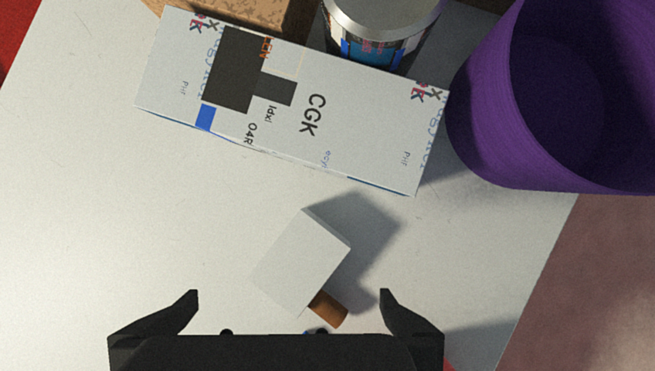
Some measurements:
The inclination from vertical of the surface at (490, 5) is 0 degrees.
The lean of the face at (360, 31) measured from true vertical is 44 degrees.
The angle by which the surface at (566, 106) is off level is 0 degrees.
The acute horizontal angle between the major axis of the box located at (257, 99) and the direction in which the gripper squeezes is 18 degrees.
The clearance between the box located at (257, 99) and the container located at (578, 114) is 18 mm.
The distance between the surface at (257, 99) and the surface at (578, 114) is 262 mm.
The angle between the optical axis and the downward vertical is 3 degrees.
